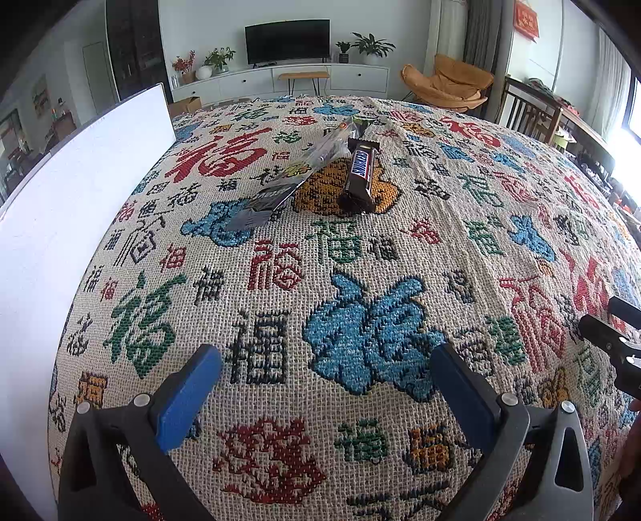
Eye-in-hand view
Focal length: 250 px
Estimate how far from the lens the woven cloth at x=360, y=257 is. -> 14.7 cm
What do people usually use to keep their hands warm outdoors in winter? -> Gloves or mittens
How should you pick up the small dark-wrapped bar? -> Grip it gently across its narrow width so that you don't crush what's inside the wrapper.
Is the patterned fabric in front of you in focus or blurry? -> Mostly in sharp focus
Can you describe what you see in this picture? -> Your gripper's dark fingers with blue pads reach over a colourful woven cloth with Chinese characters, where a dark-wrapped bar and a clear plastic packet lie, with a living room with a TV behind.
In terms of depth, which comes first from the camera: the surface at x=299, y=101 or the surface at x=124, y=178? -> the surface at x=124, y=178
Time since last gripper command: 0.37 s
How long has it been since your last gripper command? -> 0.37 s
